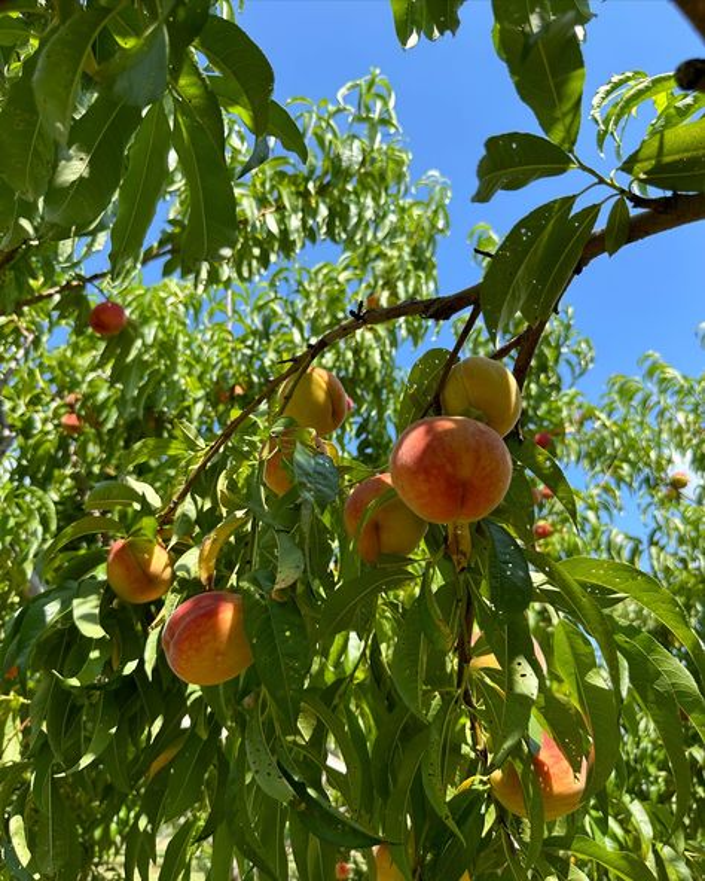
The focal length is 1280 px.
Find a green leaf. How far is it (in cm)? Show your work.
Pixel: (204, 173)
Edge pixels: (191, 64), (211, 259)
Apparent size = √((211 - 191)² + (259 - 64)²) = 196 px
Physical size ≈ 12.1 cm
Depth = focal length · physical size / apparent size = 1280 · 12.1 / 196 = 79.0 cm
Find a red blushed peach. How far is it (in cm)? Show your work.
Pixel: (451, 469)
Edge pixels: (391, 462), (510, 476)
Apparent size = √((510 - 391)² + (476 - 462)²) = 120 px
Physical size ≈ 7.2 cm
Depth = focal length · physical size / apparent size = 1280 · 7.2 / 120 = 76.8 cm
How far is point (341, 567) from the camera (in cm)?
91.7
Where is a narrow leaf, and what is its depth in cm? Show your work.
Pixel: (140, 188)
Edge pixels: (118, 271), (161, 104)
Apparent size = √((161 - 118)² + (271 - 104)²) = 172 px
Physical size ≈ 10.6 cm
Depth = focal length · physical size / apparent size = 1280 · 10.6 / 172 = 78.9 cm
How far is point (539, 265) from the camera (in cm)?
78.7
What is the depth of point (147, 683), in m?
0.97
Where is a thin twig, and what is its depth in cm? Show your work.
Pixel: (454, 354)
Edge pixels: (424, 415), (479, 301)
Apparent size = √((479 - 424)² + (415 - 301)²) = 127 px
Physical size ≈ 8.1 cm
Depth = focal length · physical size / apparent size = 1280 · 8.1 / 127 = 81.6 cm
